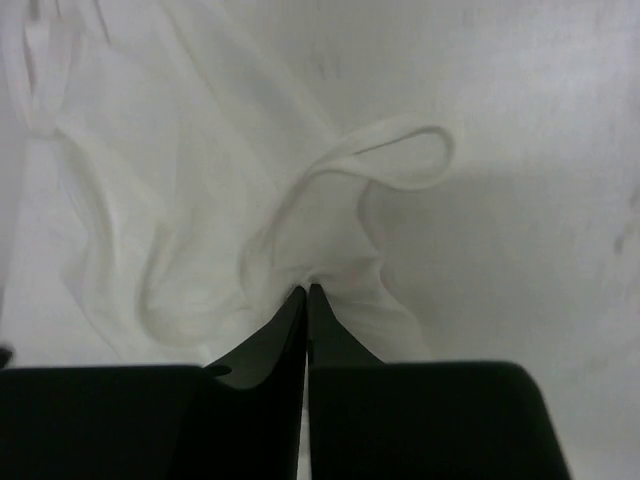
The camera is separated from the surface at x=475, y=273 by 14 centimetres.
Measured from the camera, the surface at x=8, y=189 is 23 centimetres away.
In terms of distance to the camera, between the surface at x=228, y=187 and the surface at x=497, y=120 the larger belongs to the surface at x=228, y=187.
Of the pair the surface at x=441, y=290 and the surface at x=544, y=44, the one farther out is the surface at x=441, y=290.
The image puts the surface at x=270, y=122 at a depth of 16 centimetres.
